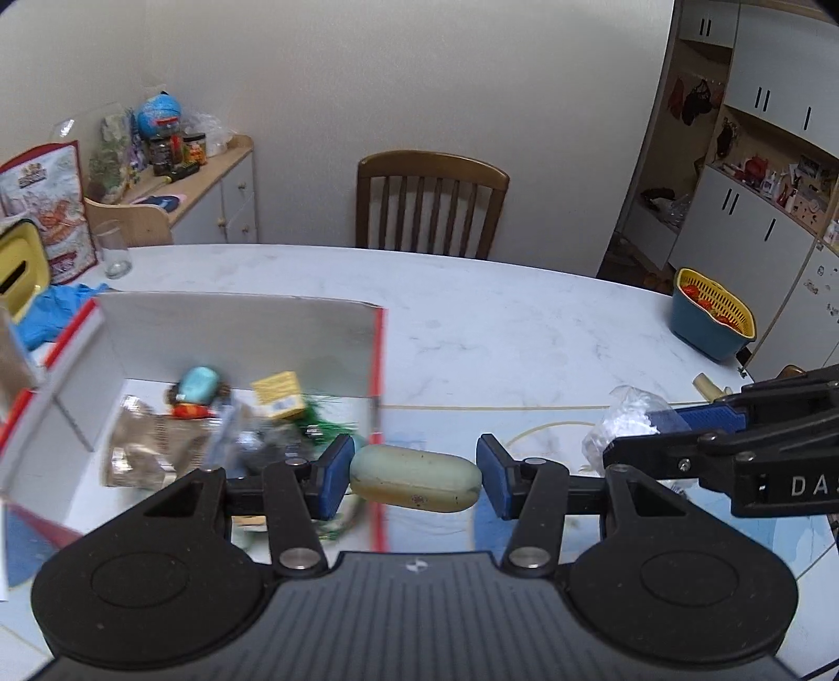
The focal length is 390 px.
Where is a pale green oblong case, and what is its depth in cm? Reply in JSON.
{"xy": [416, 478], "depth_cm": 13.8}
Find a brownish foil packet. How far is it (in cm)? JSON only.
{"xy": [152, 446], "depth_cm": 22.9}
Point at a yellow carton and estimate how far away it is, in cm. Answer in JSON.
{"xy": [278, 401], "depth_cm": 27.2}
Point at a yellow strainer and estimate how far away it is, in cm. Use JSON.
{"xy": [711, 320], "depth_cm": 46.3}
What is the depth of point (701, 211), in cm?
194.0
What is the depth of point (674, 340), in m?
0.533
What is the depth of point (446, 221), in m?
1.206
